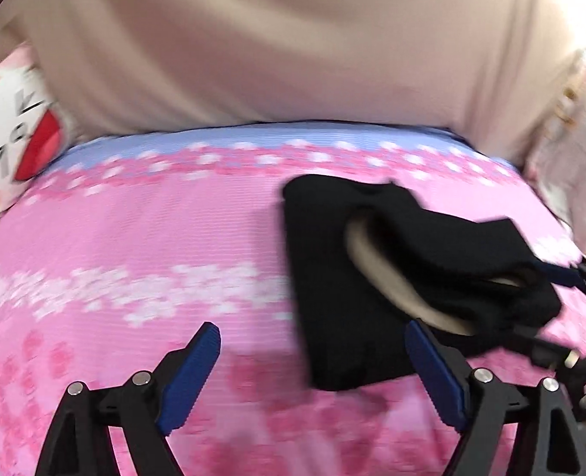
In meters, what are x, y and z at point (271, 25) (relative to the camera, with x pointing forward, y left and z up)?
(0.327, 0.043, 0.345)

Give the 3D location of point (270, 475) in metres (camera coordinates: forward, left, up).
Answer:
(0.129, 0.020, -0.164)

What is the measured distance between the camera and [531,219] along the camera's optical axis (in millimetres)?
394

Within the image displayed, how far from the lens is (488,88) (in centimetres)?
42.9

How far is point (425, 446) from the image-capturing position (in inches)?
5.49

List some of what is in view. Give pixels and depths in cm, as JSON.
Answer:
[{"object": "pink floral bedsheet", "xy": [141, 236], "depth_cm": 29.4}]

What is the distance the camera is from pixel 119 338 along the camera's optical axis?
7.70 inches

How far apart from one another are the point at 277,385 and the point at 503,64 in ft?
2.448

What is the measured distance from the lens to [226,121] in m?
0.529

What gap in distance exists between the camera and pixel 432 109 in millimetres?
504

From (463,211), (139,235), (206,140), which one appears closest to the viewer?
(139,235)

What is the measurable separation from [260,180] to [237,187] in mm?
38

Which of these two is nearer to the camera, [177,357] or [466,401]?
[466,401]

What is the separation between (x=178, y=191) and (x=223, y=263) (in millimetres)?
166

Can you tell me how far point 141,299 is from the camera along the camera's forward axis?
0.230 m

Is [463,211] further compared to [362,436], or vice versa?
[463,211]

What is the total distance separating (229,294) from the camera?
24.5 centimetres

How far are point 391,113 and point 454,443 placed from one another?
598 millimetres
